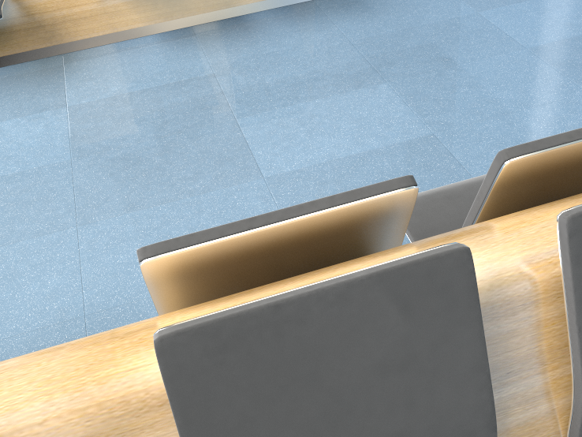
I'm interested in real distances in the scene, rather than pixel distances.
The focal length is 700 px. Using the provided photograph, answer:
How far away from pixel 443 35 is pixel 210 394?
2.98 meters

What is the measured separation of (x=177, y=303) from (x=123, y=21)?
3.01 meters

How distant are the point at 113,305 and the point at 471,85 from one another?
6.14 ft

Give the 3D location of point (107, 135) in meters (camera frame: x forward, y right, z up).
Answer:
(3.16, -0.83, 0.38)

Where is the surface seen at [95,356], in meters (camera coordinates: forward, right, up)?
(1.11, -0.31, -0.22)

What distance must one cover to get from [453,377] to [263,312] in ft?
1.10

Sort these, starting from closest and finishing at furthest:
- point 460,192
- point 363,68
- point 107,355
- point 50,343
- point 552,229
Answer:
point 107,355, point 552,229, point 460,192, point 50,343, point 363,68

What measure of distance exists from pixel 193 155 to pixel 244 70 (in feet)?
2.48

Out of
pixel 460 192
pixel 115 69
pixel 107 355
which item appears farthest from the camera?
pixel 115 69

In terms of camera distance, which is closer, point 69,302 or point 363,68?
point 69,302

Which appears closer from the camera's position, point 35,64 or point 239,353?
point 239,353

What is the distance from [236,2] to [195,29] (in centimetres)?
29

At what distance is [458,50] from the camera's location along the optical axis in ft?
11.3

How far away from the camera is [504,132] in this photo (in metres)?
2.85

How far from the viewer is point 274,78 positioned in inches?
135

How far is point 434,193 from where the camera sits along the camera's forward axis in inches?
76.3

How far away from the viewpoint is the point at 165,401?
1.08 meters

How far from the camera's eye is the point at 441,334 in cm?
108

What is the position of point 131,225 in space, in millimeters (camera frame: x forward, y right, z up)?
(2640, -600, -25)

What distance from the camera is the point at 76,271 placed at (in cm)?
247

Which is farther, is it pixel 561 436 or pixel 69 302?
pixel 69 302

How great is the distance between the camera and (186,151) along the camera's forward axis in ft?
9.83

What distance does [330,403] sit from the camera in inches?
42.0
